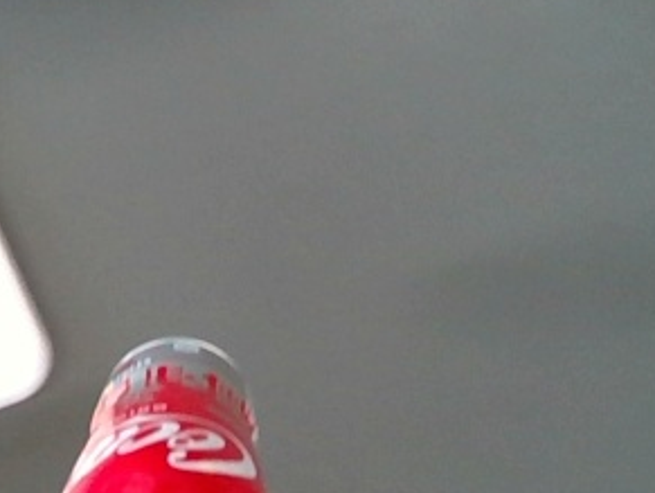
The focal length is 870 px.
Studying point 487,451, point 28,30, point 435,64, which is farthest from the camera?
point 487,451

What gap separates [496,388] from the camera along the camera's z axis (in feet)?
1.93

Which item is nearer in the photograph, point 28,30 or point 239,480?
point 239,480

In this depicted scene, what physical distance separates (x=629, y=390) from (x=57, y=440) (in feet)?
1.24

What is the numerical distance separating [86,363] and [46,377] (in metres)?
0.03

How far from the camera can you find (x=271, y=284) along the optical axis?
554 mm

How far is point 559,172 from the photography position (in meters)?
0.57

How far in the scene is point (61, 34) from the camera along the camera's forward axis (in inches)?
20.25

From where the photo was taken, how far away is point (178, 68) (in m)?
0.53

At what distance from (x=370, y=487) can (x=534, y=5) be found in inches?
12.54

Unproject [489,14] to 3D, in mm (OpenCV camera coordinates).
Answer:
(93, -136, 551)

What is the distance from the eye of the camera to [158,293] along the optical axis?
54.5 cm

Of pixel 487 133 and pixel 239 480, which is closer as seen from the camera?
pixel 239 480

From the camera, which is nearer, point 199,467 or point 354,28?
point 199,467

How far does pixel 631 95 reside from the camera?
57.1 centimetres

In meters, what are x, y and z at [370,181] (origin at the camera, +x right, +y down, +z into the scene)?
(0.024, -0.039, 0.555)

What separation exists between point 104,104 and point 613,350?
1.187ft

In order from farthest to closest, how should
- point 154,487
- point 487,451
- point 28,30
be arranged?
1. point 487,451
2. point 28,30
3. point 154,487

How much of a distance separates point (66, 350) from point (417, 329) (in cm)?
22.7

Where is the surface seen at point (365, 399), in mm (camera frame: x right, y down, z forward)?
(24, 101, 574)

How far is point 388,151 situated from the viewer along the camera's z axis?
55.4 centimetres

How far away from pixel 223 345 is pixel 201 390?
36.1cm

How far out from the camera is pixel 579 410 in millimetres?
598
